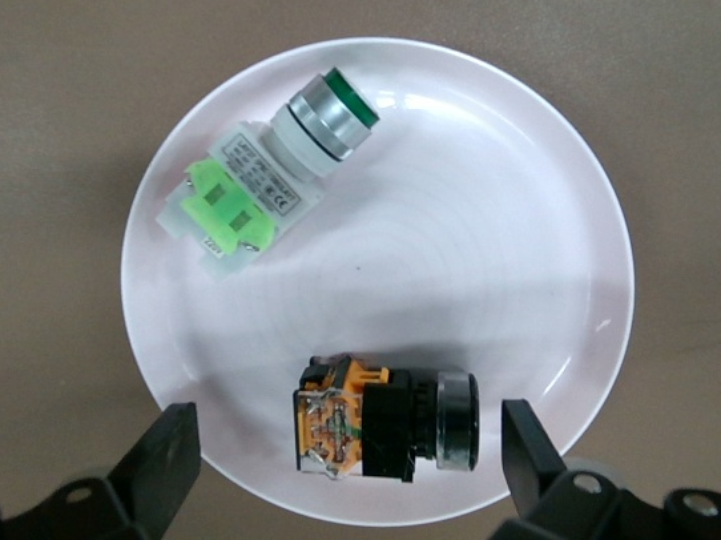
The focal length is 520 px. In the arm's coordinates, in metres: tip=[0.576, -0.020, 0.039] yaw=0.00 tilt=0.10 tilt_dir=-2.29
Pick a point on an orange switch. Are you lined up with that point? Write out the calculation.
Orange switch: at (381, 418)
Where the gripper would land: (362, 349)
Gap right in the image ≈ 0.009 m
Gap up in the image ≈ -0.014 m
Image right, in the arm's axes = (cos(yaw), sin(yaw)) = (cos(0.00), sin(0.00)) = (1.000, 0.000)
Image up, in the arm's axes = (-sin(yaw), cos(yaw)) = (0.000, 1.000)
Move = gap right × image right + gap up × image up = 0.009 × (1.000, 0.000) + (-0.014) × (0.000, 1.000) = (0.009, -0.014) m
New position = tip + move = (0.576, -0.020) + (0.009, -0.014) = (0.585, -0.034) m
Length of the move = √(0.009² + (-0.014)²) = 0.017 m
Lined up (within 0.02 m)? 0.017 < 0.02, so yes
